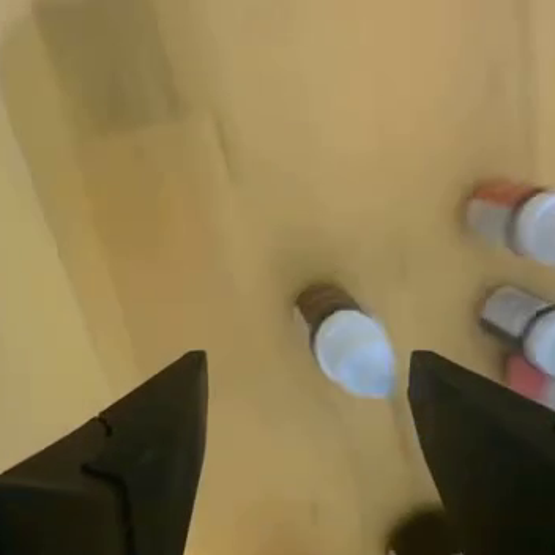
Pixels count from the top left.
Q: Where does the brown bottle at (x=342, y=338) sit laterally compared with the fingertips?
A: Around 0.9 centimeters right.
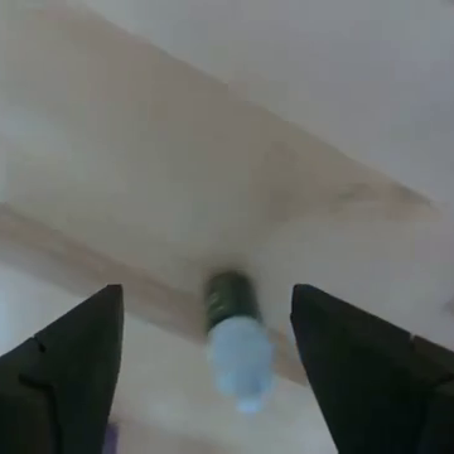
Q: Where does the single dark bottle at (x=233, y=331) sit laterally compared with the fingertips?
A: Around 0.8 centimeters right.
